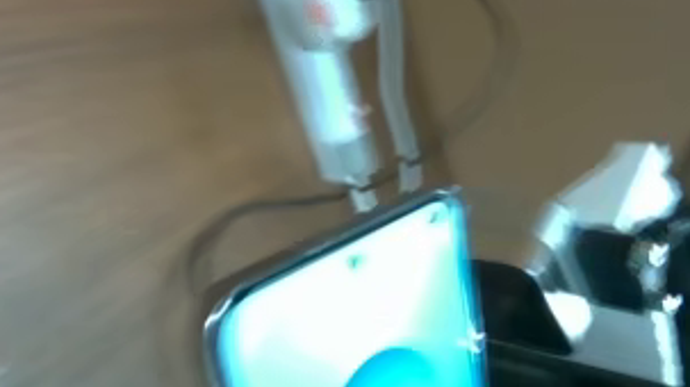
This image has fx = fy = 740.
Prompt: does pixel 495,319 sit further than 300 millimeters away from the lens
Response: no

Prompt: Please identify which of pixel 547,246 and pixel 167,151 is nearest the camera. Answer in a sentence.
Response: Between pixel 547,246 and pixel 167,151, the one more in the foreground is pixel 547,246.

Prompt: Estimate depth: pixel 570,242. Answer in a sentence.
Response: The depth at pixel 570,242 is 174 millimeters.

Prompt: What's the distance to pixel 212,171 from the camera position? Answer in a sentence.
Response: Looking through the camera, pixel 212,171 is about 418 millimeters away.

